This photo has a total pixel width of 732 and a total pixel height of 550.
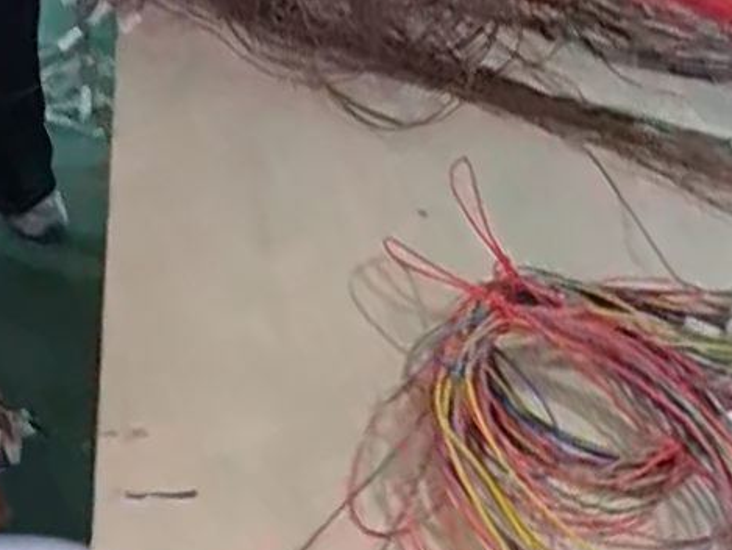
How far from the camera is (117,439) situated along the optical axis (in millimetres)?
530

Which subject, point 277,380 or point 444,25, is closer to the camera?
point 277,380

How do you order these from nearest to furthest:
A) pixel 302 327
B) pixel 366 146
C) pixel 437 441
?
pixel 437 441 < pixel 302 327 < pixel 366 146

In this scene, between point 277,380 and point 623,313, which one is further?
point 623,313

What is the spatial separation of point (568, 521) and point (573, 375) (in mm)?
111

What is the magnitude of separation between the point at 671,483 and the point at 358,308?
221 mm

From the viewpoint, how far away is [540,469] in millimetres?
590

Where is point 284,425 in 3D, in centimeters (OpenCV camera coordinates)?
(-4.9, 9.0, 57.7)

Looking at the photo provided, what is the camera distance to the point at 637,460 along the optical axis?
0.61m

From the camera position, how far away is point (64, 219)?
1.61 meters

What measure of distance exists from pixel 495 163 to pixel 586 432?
0.848 ft

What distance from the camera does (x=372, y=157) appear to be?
767 millimetres

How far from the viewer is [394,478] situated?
556 mm

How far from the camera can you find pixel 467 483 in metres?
0.56

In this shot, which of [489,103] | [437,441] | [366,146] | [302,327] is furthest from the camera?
[489,103]

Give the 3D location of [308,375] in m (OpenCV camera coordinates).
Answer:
(-0.038, 0.064, 0.618)

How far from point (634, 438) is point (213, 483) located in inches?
10.48

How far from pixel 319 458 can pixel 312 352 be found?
94 millimetres

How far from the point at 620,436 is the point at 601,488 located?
44mm

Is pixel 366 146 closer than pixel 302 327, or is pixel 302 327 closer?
pixel 302 327

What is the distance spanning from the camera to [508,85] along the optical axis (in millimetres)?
910

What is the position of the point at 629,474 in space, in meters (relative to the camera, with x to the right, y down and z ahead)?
(0.154, 0.120, 0.603)

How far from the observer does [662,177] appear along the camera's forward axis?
865mm
